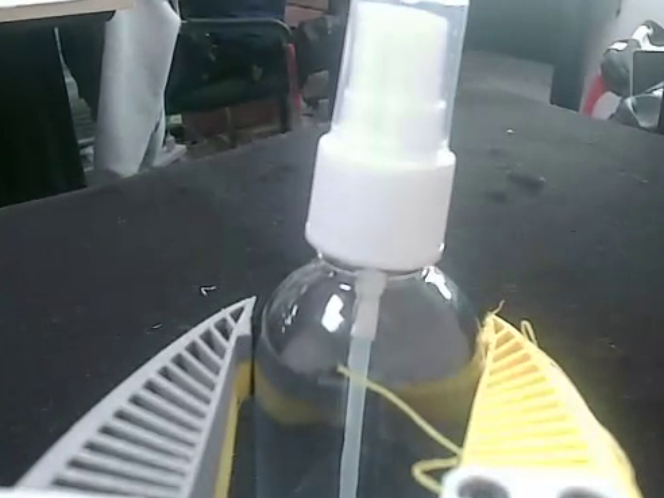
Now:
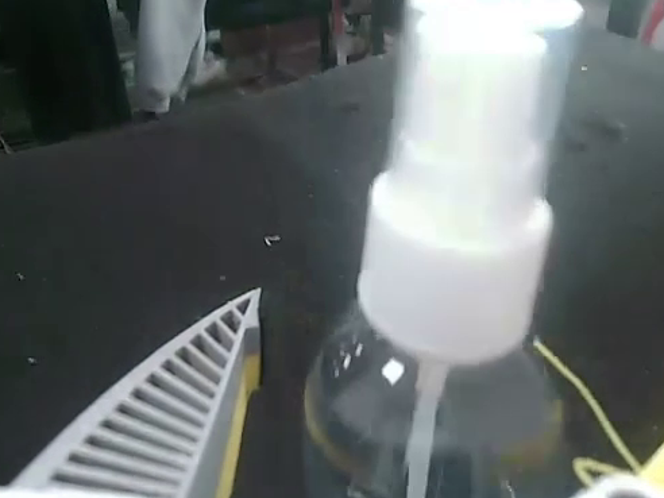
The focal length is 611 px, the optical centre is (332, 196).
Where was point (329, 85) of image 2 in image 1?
[273, 148]
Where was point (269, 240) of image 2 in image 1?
[205, 290]
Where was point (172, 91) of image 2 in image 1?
[131, 172]
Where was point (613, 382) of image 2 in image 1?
hidden
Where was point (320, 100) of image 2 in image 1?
[264, 162]
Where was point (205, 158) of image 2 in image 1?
[150, 216]
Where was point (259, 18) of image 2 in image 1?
[219, 101]
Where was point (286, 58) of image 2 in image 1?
[246, 139]
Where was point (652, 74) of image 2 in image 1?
[570, 133]
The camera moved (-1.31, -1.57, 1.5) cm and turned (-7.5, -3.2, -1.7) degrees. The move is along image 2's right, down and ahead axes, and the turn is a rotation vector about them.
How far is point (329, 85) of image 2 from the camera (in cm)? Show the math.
Match in image 1: (273, 148)
Lens distortion: small
With the camera's turn undone = (273, 148) rotated by (7.5, 3.2, 1.7) degrees = (309, 65)
Disparity in x = 309 - 329 = -20 px
Pixels from centre = 309 - 332 = -23 px
Depth = (focal length * move right - pixels from centre * move ahead) / disparity = (611 * (-1.31) - (-23) * 1.5) / (-20) = (-800.41 - (-34.5)) / (-20) = -765.91 / (-20) = 38.3 cm
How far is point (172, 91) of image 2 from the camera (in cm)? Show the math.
Match in image 1: (131, 172)
Lens distortion: small
With the camera's turn undone = (131, 172) rotated by (7.5, 3.2, 1.7) degrees = (168, 87)
Disparity in x = 168 - 172 = -4 px, too small to triangulate
Depth ~ 173.1 cm
